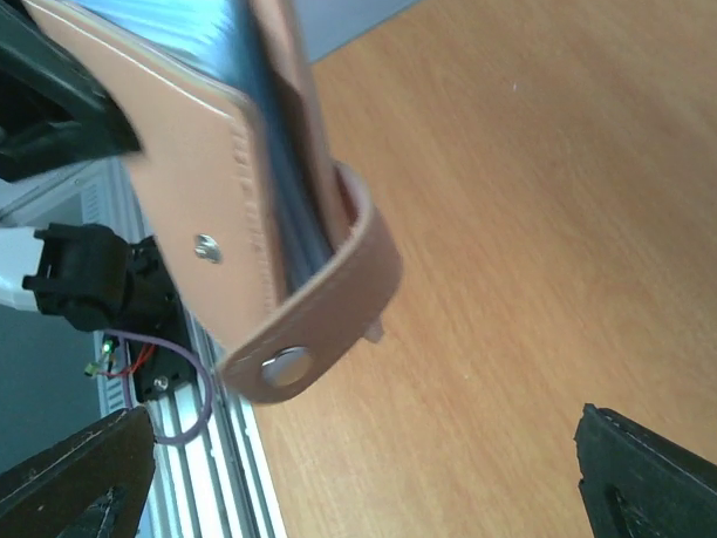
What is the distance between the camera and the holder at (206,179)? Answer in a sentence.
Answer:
Along the camera's viewing axis, the holder at (206,179) is 0.095 m out.
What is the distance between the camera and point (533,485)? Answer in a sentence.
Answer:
Along the camera's viewing axis, point (533,485) is 0.349 m out.
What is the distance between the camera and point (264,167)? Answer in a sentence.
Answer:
Along the camera's viewing axis, point (264,167) is 0.080 m out.
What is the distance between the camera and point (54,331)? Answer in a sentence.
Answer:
Along the camera's viewing axis, point (54,331) is 0.571 m out.
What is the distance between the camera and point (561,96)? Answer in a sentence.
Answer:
Along the camera's viewing axis, point (561,96) is 0.473 m out.
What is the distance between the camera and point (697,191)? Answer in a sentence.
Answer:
Along the camera's viewing axis, point (697,191) is 0.394 m out.
